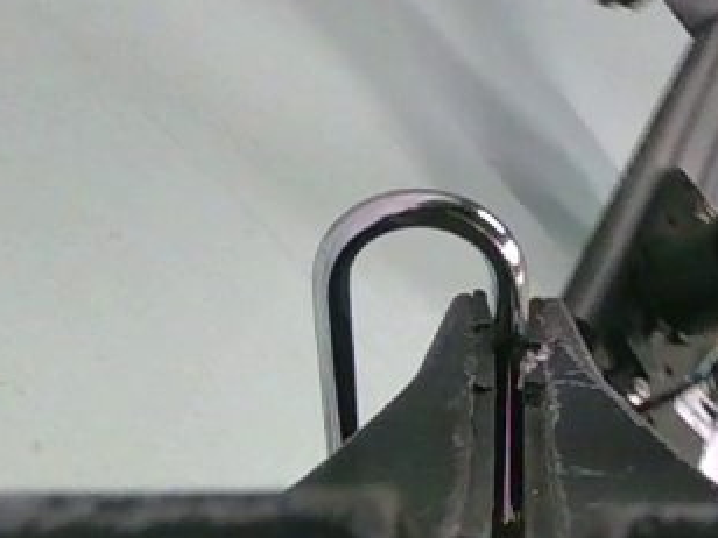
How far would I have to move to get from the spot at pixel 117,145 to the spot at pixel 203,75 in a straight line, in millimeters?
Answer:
59
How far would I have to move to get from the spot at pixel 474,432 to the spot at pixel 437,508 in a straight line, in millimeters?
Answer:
19
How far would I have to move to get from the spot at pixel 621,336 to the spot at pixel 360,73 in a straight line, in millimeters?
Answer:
211
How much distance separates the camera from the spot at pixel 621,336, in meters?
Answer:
0.568
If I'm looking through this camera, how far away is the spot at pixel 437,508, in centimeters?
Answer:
7.4
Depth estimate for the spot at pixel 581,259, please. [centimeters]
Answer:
58.7
